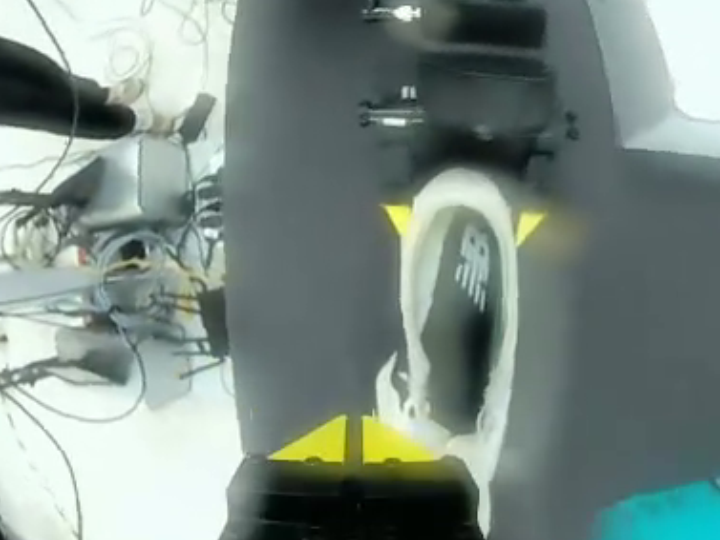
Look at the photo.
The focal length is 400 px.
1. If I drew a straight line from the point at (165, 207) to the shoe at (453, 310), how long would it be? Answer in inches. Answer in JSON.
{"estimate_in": 38.2}
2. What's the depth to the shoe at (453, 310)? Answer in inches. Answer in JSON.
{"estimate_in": 11.9}
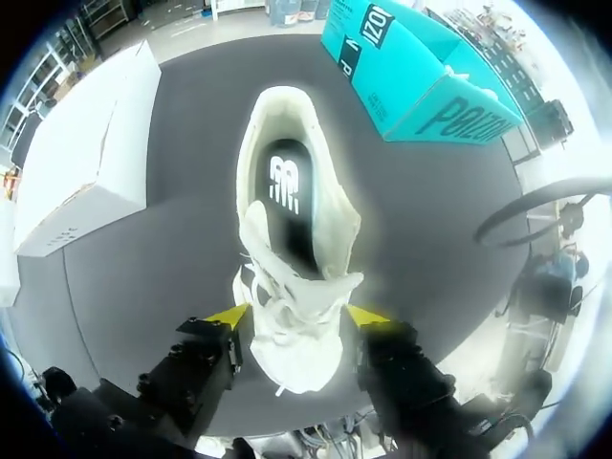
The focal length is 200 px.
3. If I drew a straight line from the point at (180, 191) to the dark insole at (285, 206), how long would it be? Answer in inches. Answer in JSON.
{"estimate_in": 5.4}
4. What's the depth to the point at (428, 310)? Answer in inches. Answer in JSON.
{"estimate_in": 9.6}
